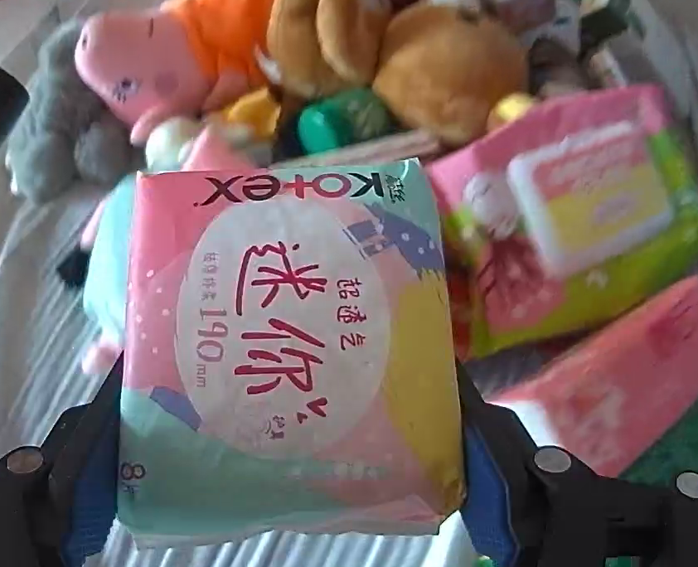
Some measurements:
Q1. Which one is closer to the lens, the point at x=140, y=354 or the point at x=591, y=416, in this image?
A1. The point at x=140, y=354.

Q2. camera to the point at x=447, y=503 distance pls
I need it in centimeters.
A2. 9.0 cm.

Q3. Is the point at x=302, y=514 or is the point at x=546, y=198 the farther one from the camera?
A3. The point at x=546, y=198.

